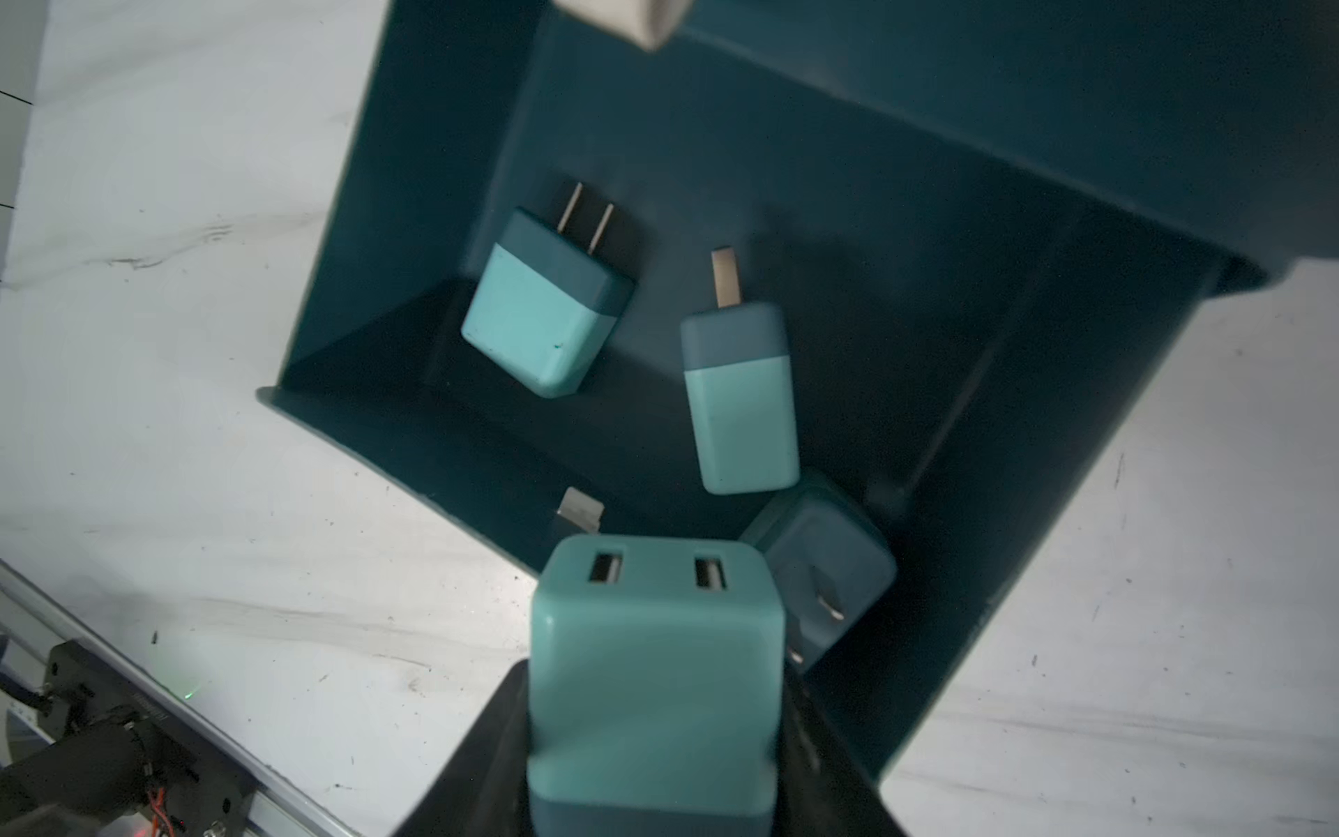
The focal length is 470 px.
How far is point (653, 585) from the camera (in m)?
0.077
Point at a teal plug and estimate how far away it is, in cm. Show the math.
Location: (657, 617)
Endpoints: (529, 685), (781, 691)
Size in pixels = sqrt((781 - 529)**2 + (691 - 685)**2) = 252 px
True size ~ 3.9 cm
Distance = focal length * true size / size in pixels = 470 * 3.9 / 252 = 7.3 cm
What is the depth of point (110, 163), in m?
0.325
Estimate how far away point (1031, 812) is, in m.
0.212
